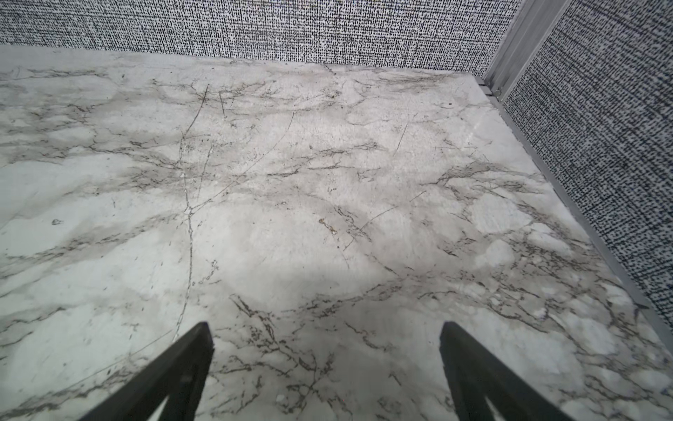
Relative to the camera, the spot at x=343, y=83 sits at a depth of 35.7 cm.
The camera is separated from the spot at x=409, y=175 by 24.8 cm.
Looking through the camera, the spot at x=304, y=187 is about 23.1 cm away.
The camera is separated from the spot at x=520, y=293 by 17.9 cm.
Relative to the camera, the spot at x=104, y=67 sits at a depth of 34.2 cm.
